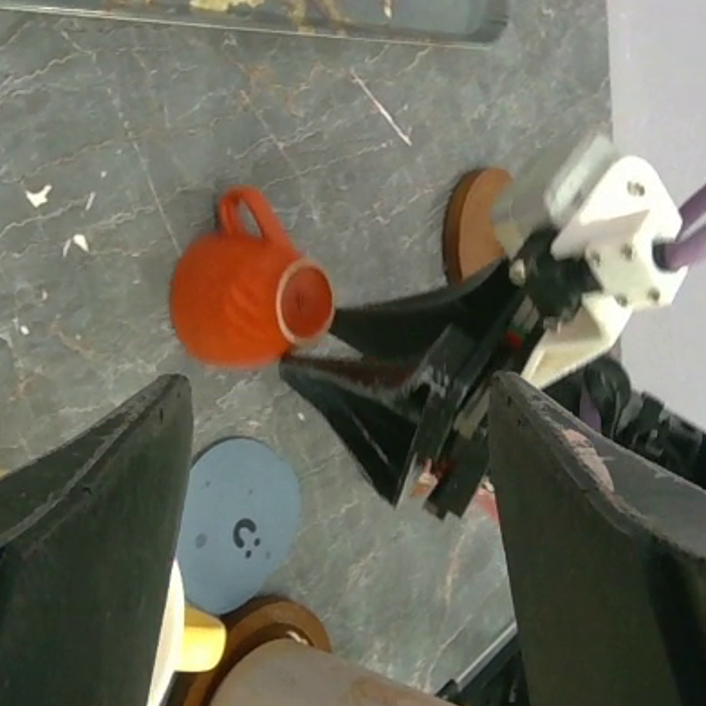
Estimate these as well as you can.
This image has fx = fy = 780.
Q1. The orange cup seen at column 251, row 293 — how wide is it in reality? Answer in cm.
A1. approximately 6.6 cm

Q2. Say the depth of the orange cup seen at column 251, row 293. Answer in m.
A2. approximately 0.330 m

